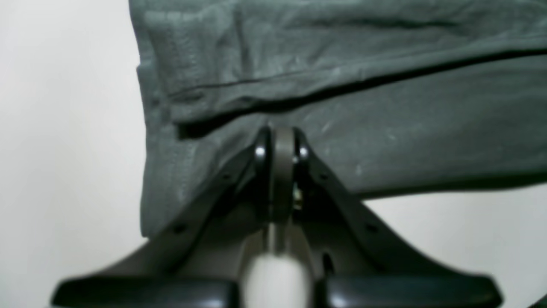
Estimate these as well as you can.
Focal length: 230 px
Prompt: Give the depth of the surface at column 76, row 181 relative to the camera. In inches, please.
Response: Around 5.4in

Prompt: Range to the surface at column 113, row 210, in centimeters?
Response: Around 13.5cm

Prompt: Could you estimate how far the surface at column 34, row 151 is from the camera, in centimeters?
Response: Around 13.9cm

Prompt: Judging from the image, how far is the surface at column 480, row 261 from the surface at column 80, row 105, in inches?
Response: Around 9.8in

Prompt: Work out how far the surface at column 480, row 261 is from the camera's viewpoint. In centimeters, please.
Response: Around 12.6cm

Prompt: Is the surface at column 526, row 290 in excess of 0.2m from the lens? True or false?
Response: False

